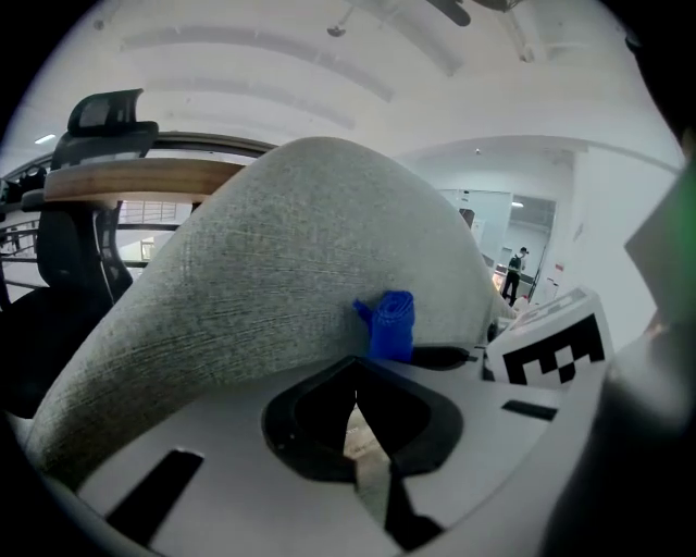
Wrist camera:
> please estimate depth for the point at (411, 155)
Around 2.22 meters.
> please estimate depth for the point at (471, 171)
Around 2.70 meters.
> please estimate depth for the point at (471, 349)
Around 0.13 meters.
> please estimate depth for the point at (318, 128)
Around 3.54 meters.
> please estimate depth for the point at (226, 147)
Around 0.47 meters.
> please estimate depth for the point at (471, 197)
Around 2.96 meters.
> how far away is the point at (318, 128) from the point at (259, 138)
Just about 2.00 meters.
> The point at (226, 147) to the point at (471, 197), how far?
Around 4.24 meters, point to point.
